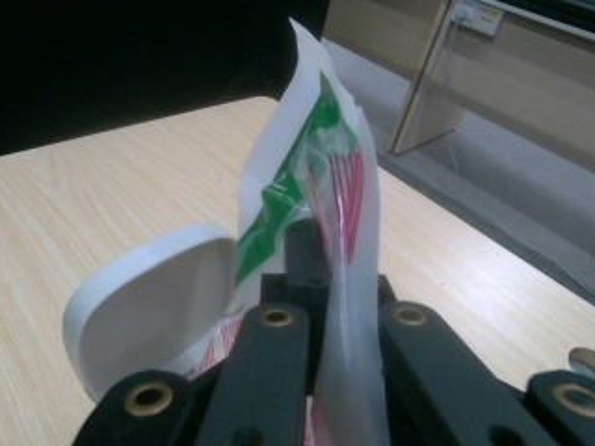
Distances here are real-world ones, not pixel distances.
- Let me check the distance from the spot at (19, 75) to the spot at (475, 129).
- roughly 2.15 m
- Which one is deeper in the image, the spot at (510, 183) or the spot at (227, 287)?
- the spot at (510, 183)
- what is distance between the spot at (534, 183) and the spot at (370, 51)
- roughly 0.99 m
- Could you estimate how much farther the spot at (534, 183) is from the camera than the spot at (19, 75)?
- roughly 1.26 m
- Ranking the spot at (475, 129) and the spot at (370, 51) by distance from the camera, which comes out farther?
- the spot at (475, 129)
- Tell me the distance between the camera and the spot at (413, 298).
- roughly 0.39 m
